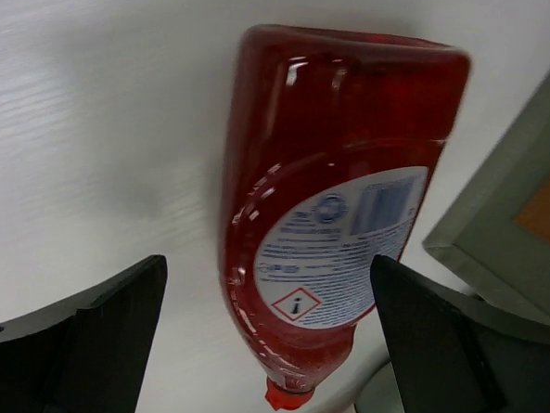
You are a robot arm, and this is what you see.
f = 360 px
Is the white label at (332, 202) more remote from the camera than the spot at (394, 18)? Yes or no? No.
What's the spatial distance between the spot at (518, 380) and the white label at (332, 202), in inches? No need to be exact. 3
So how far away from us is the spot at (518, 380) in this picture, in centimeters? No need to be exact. 6
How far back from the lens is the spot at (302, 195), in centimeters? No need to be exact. 12
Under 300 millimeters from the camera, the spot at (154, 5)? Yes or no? Yes.
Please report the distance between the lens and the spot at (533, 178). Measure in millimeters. 185
